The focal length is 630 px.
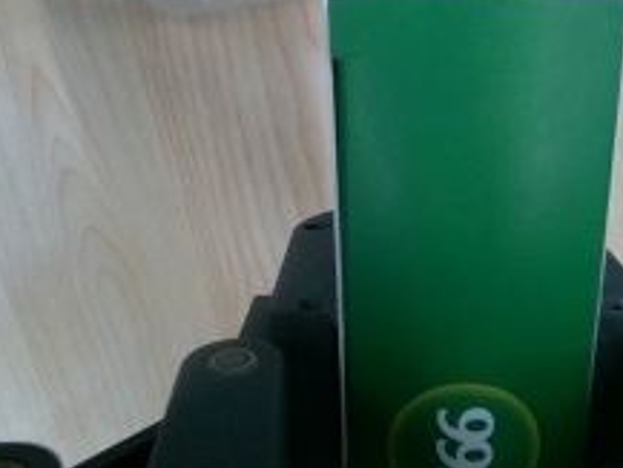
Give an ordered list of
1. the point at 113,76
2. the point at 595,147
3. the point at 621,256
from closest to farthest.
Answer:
the point at 595,147
the point at 113,76
the point at 621,256

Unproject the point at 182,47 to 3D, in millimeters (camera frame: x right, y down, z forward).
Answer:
(-59, -88, 302)

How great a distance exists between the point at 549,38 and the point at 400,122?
0.055 ft

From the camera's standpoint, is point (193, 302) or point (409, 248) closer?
point (409, 248)

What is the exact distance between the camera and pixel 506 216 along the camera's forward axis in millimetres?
65

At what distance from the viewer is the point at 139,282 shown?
0.320m

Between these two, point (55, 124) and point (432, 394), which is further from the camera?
point (55, 124)

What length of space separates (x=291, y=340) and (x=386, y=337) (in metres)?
0.015

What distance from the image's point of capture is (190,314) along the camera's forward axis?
0.324 m

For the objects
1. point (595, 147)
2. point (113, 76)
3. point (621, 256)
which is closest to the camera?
point (595, 147)

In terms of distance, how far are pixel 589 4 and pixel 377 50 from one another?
21 millimetres

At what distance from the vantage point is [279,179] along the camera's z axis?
31.5 cm

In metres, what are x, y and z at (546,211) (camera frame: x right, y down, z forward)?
(0.025, -0.002, 0.064)

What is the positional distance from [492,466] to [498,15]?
0.170ft

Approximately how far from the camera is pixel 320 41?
0.304 meters

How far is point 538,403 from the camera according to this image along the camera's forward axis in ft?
0.233

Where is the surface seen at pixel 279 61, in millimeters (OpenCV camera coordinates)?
(-14, -83, 305)

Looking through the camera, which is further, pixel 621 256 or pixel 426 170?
pixel 621 256

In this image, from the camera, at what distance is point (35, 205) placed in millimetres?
311

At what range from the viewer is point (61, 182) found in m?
0.310

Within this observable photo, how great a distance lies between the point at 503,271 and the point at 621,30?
2.7 cm

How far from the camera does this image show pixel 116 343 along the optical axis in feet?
1.067
